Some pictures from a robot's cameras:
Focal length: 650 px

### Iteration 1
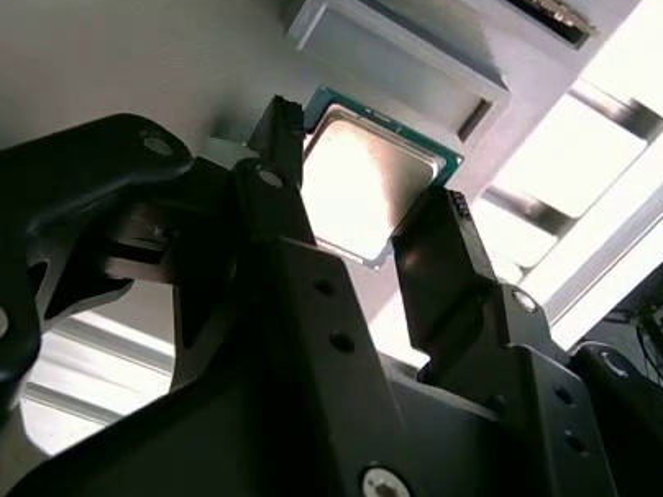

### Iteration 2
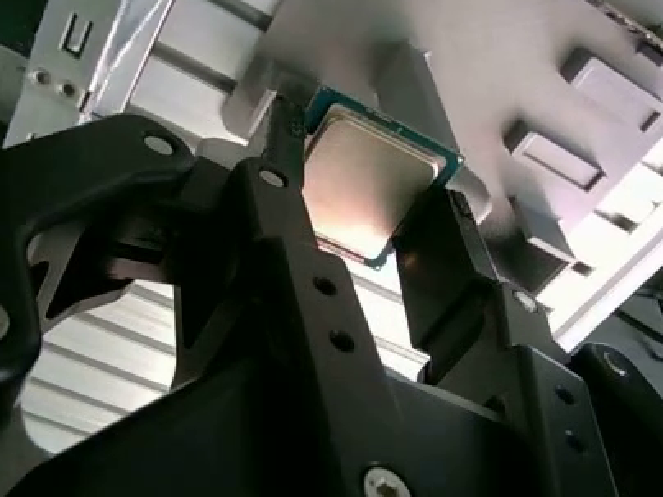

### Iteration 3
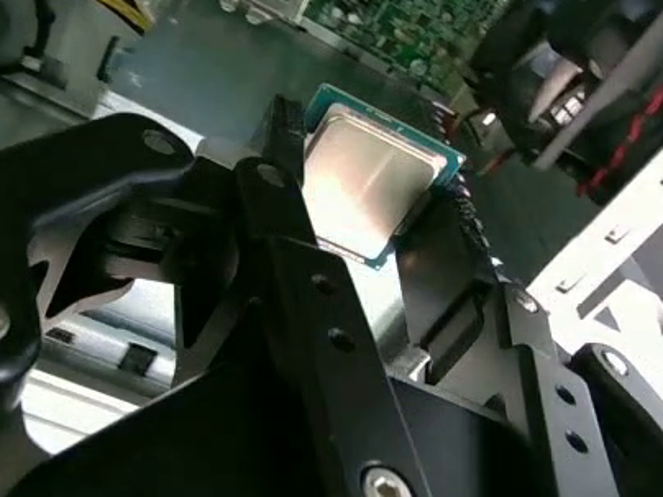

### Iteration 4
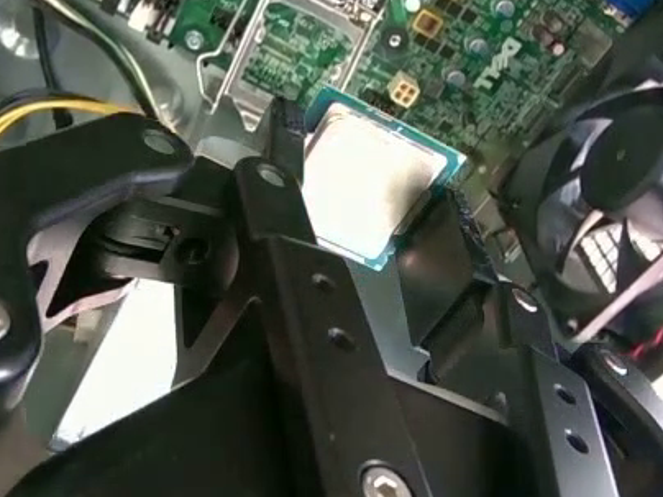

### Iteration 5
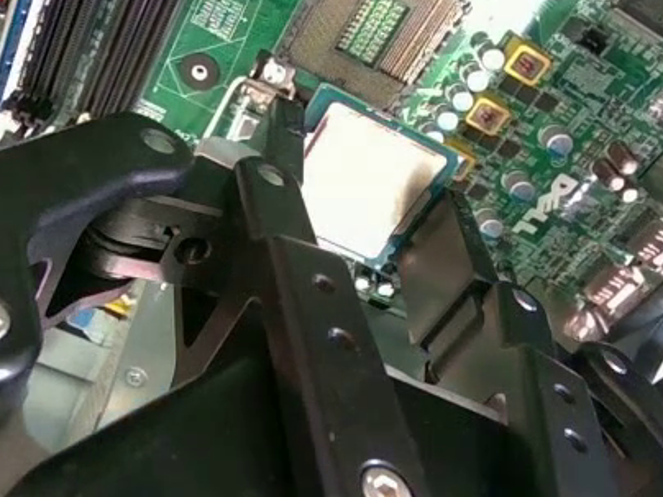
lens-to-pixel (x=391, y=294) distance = 24.1 centimetres.
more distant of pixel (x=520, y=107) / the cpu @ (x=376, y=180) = Pixel (x=520, y=107).
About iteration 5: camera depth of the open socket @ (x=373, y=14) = 17.9 centimetres.
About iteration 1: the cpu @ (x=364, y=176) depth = 14.8 centimetres.
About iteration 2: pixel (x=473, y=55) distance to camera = 33.2 centimetres.
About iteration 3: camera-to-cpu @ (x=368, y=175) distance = 14.8 centimetres.
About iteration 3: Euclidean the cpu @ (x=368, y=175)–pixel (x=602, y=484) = 8.4 centimetres.
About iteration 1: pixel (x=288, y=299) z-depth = 8.3 centimetres.
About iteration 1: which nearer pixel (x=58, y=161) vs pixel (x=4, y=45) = Pixel (x=58, y=161).
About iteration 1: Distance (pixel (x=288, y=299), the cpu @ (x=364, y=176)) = 7.1 centimetres.
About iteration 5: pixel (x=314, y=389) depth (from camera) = 7.1 centimetres.
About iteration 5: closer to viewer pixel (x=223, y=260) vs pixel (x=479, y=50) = Pixel (x=223, y=260).
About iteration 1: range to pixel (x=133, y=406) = 25.7 centimetres.
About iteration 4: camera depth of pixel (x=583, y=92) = 24.6 centimetres.
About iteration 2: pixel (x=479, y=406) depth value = 9.4 centimetres.
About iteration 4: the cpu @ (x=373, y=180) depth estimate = 14.9 centimetres.
